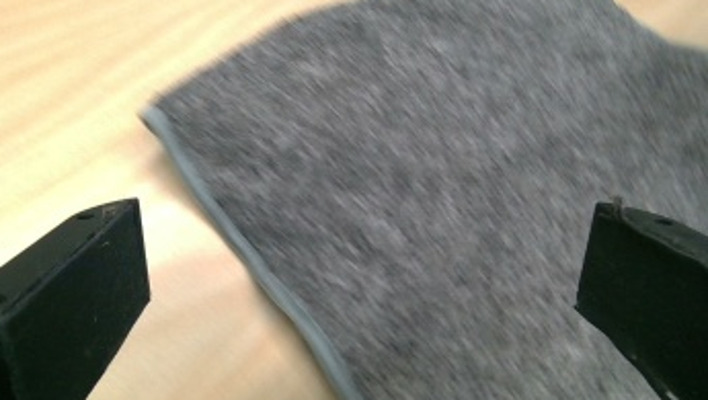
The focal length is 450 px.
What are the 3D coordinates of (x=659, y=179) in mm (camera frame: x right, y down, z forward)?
(144, -10, 219)

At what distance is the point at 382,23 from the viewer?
9.45 inches

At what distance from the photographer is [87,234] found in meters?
0.073

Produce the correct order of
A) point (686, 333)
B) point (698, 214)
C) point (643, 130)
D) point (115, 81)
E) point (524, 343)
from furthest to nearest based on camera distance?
point (643, 130), point (698, 214), point (115, 81), point (524, 343), point (686, 333)

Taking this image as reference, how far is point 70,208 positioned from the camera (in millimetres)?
155

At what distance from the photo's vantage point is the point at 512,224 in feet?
0.621

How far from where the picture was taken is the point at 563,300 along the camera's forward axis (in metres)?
0.176

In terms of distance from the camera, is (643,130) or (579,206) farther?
(643,130)

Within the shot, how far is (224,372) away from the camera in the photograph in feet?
0.457

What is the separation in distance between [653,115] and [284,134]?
0.642 feet

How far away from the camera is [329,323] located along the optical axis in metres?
0.154

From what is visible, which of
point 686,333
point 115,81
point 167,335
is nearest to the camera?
point 686,333

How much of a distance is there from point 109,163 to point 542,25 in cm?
24.6

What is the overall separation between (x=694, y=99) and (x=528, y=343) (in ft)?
0.624

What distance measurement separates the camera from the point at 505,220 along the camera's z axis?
0.190m

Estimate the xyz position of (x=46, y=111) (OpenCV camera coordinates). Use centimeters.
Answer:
(-12.6, -3.6, 17.2)

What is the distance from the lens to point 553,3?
11.10 inches

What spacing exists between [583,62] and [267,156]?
0.189 metres

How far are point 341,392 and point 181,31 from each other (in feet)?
0.579

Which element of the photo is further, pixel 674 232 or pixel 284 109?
pixel 284 109

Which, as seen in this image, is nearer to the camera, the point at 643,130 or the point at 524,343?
the point at 524,343

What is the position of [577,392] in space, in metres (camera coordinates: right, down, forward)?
(0.077, 0.066, 0.159)

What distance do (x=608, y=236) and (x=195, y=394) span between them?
0.393 feet
